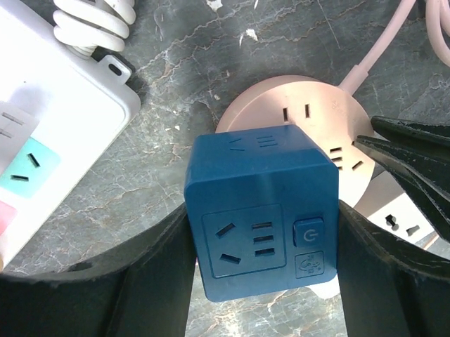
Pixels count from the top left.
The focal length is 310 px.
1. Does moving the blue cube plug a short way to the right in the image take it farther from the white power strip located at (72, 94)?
yes
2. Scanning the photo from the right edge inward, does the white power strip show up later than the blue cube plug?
yes
